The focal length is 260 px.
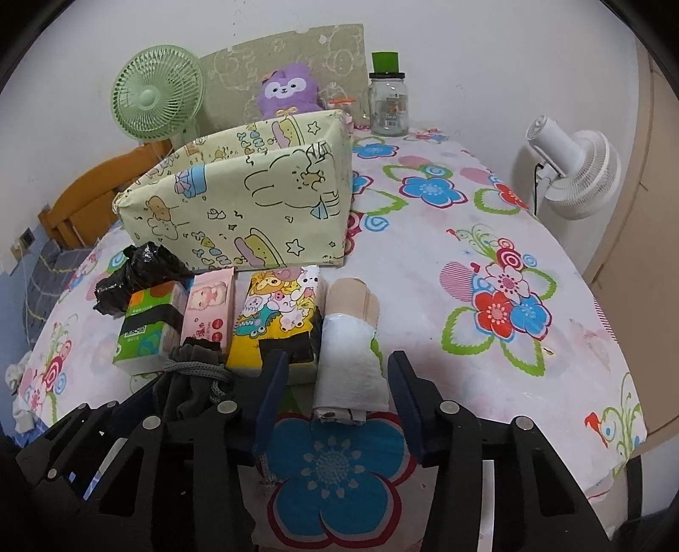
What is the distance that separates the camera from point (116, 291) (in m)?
0.180

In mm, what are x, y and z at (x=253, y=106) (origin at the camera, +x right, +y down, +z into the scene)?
(-214, -470, 521)

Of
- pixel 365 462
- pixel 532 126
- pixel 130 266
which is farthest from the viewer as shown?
pixel 532 126

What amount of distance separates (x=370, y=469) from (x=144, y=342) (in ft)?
0.544

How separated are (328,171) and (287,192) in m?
0.030

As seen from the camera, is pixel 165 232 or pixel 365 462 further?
pixel 165 232

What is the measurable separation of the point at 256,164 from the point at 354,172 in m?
0.228

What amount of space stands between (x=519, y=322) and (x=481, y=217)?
13.6 centimetres

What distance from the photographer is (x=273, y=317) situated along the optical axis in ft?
0.492

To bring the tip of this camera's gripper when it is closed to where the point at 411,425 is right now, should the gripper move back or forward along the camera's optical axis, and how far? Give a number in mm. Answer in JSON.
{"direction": "back", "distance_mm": 53}

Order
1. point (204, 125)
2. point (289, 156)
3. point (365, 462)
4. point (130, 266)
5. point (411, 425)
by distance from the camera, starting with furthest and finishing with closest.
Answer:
point (204, 125)
point (130, 266)
point (289, 156)
point (365, 462)
point (411, 425)

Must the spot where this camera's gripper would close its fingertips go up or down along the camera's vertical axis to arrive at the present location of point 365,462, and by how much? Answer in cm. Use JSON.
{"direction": "down", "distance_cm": 5.0}

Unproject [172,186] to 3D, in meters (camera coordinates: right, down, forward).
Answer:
(-0.118, -0.074, 0.148)

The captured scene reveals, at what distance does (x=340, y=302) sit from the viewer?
0.159 metres

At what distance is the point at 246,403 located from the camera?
81mm

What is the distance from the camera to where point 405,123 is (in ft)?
1.461

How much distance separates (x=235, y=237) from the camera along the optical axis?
0.186 m

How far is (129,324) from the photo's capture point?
0.158 meters

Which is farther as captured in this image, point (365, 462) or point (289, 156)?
point (289, 156)

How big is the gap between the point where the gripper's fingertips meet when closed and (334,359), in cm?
0.4

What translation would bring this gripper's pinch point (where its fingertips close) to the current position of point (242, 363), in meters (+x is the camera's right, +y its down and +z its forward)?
(-0.053, 0.003, 0.003)

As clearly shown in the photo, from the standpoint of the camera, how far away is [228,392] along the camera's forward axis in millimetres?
123

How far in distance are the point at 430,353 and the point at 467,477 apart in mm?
106

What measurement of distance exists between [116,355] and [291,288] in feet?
0.484

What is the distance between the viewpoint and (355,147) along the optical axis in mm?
420

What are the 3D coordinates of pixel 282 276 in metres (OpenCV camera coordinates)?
(-0.036, -0.009, 0.170)

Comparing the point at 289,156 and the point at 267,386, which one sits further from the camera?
the point at 289,156
